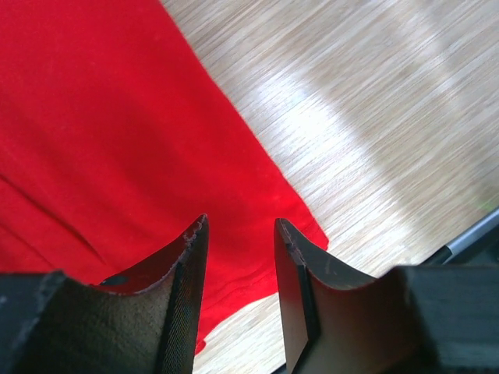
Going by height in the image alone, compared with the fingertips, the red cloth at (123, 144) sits higher.
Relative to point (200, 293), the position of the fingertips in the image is higher.
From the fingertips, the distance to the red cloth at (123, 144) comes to 7.9 cm.
